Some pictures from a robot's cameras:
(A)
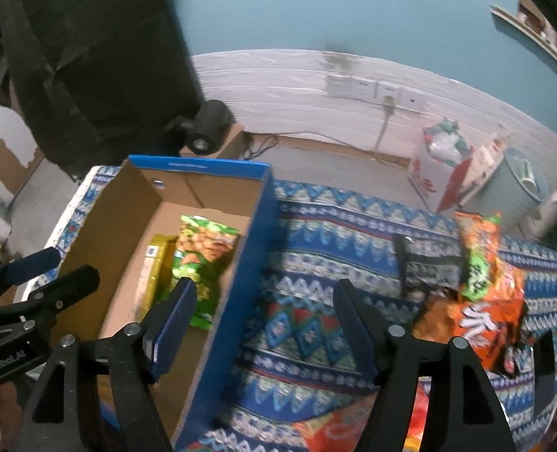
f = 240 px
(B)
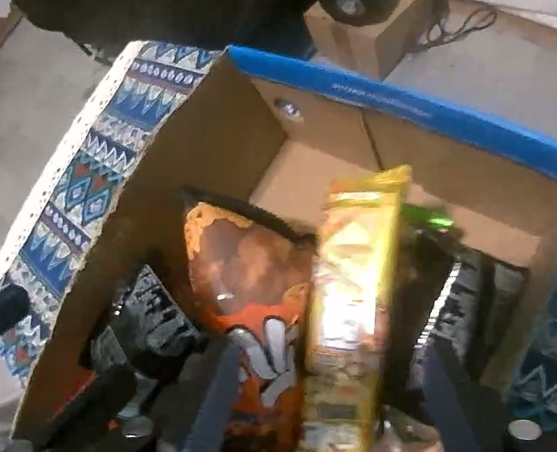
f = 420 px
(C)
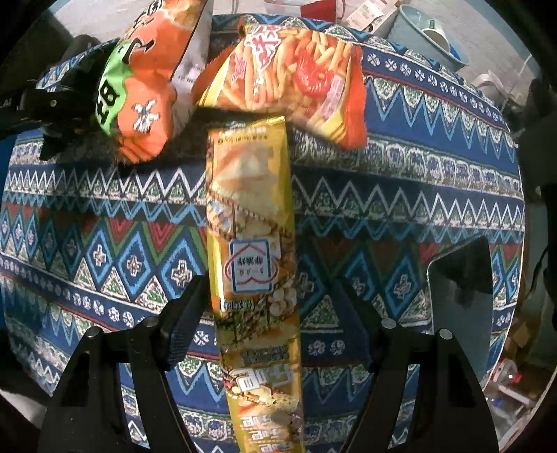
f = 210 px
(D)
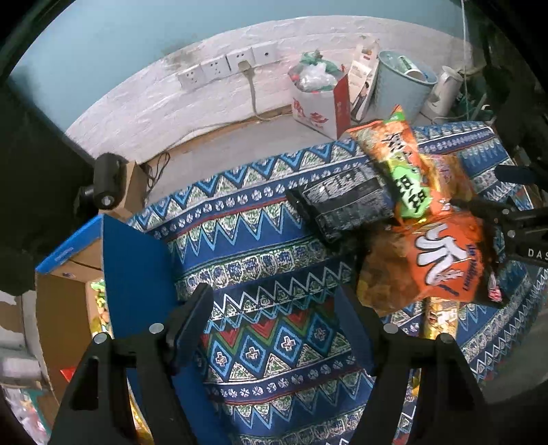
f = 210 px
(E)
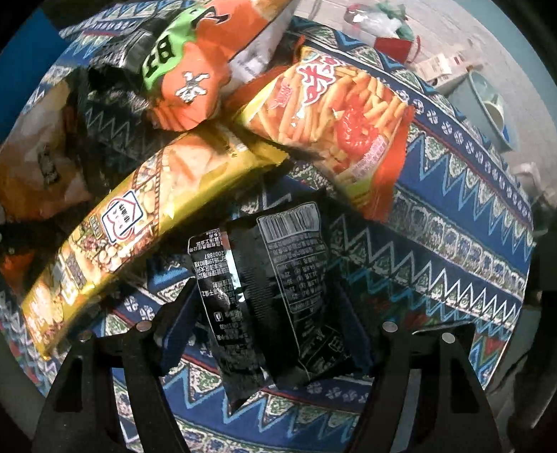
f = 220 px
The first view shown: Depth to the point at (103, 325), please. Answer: 10.7 inches
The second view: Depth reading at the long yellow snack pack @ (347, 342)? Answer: 7.6 inches
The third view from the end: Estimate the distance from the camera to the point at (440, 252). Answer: 3.9 inches
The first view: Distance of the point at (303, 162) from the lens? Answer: 35.9 inches
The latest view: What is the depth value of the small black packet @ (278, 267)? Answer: 3.6 inches
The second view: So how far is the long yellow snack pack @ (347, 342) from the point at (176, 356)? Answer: 3.2 inches
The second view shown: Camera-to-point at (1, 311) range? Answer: 6.4 inches
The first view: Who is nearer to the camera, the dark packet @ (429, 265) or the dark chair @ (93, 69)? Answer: the dark packet
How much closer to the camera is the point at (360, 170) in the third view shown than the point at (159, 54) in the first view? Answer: 18.0 inches
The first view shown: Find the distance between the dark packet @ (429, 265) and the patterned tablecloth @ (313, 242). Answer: 6.2 inches
